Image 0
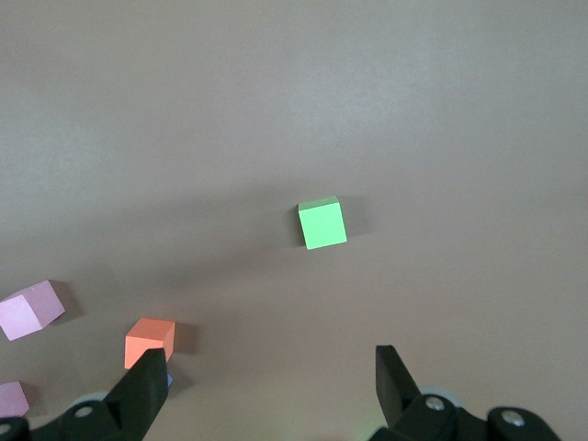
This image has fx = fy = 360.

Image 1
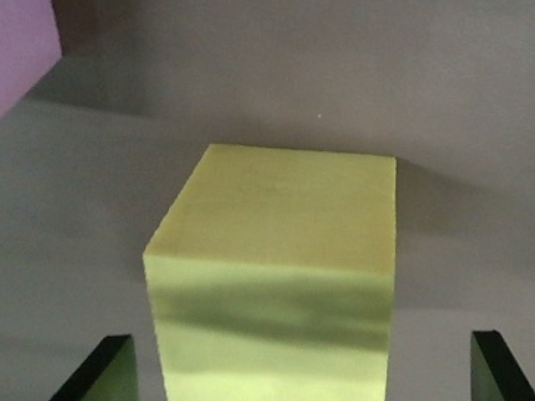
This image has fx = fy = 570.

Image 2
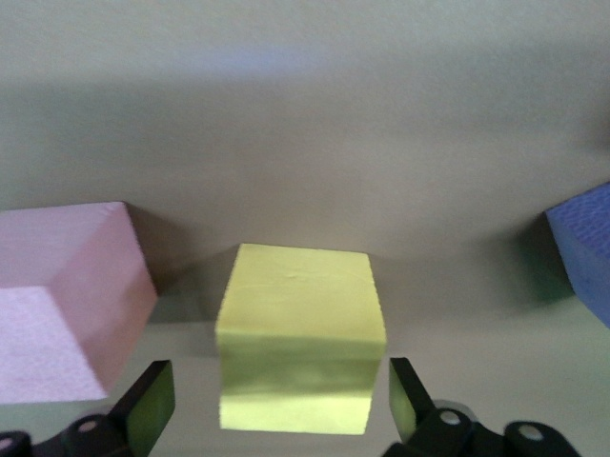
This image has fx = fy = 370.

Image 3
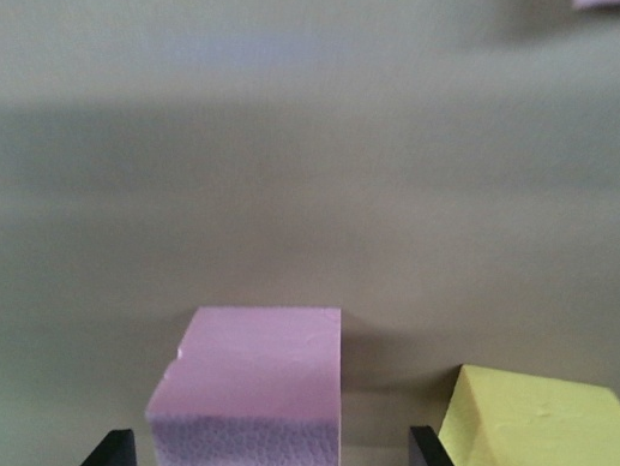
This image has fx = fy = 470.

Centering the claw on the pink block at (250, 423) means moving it 5 millimeters left and 16 millimeters up.
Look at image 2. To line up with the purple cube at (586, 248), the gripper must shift right.
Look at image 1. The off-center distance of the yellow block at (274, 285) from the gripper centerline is 6 millimeters left.
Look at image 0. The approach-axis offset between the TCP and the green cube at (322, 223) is 360 millimeters.
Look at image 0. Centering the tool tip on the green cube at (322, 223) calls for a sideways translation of 53 millimeters right.
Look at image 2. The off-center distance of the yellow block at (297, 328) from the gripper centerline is 7 millimeters right.
